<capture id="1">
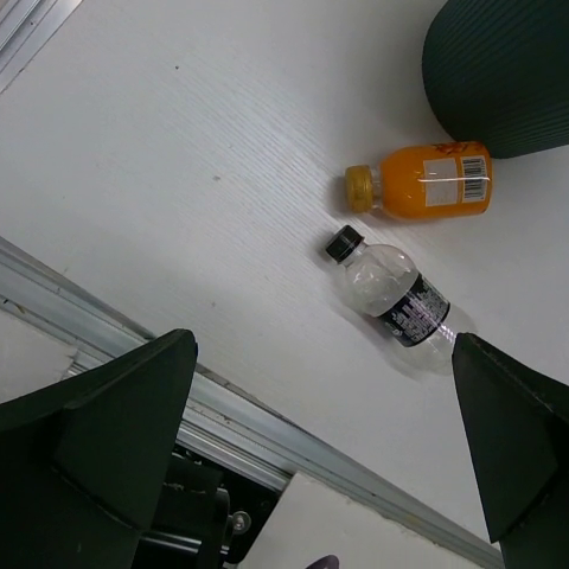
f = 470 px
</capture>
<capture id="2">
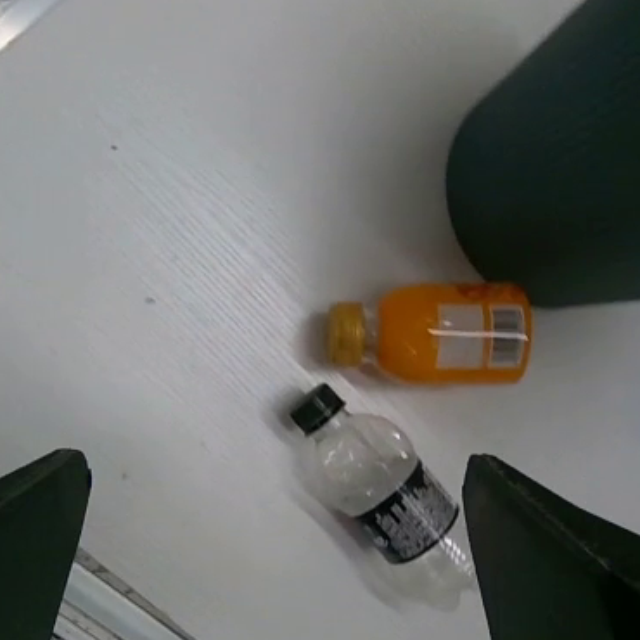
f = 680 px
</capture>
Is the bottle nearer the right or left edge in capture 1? Right.
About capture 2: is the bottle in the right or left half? Right.
